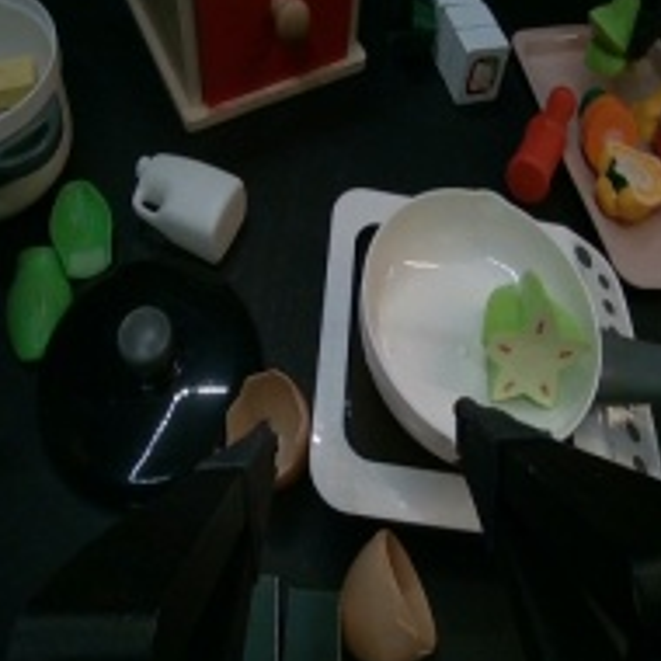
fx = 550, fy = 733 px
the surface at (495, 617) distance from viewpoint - 28.3cm
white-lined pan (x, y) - (433, 252)
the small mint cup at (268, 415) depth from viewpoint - small mint cup not visible
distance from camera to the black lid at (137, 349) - 29.7cm
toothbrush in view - no
